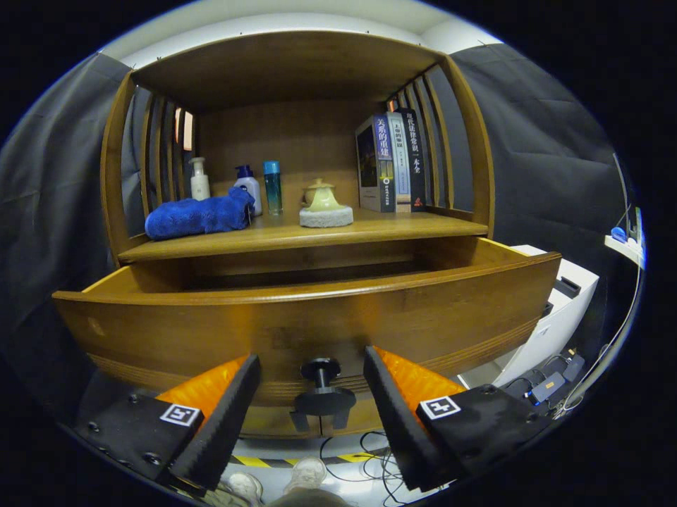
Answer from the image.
Operator: Can you see whether the spot at pixel [418, 303] or the spot at pixel [312, 174] is farther from the camera? Reply in plain English.
Robot: That would be the spot at pixel [312, 174].
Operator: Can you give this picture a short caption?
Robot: Gripper facing an open wooden drawer
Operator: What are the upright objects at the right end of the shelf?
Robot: A few books
Operator: Which lies at a shorter distance from the camera: the spot at pixel [409, 110] or the open drawer at [303, 317]? Reply in plain English.
Robot: The open drawer at [303, 317] is closer.
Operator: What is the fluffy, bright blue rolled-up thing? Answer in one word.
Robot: Towel
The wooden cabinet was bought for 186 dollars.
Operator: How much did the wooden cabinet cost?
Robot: The wooden cabinet cost 186 dollars.
Operator: depth of the spot at pixel [469, 129]
Give it in cm. Reply in plain English.
Robot: Close to 27.4 centimetres.
Operator: how far apart the open drawer at [303, 317] and the spot at pixel [469, 129]
Give it in cm. Reply in plain English.
Robot: The distance is about 39.1 centimetres.
